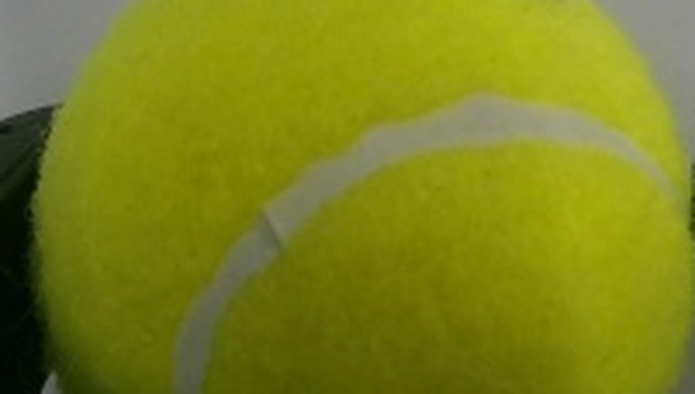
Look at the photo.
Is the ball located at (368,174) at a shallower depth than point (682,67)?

Yes

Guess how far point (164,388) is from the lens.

Its depth is about 6.3 cm.

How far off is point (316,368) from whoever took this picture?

Roughly 6.0 cm.

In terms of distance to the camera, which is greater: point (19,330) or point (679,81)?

Point (679,81).

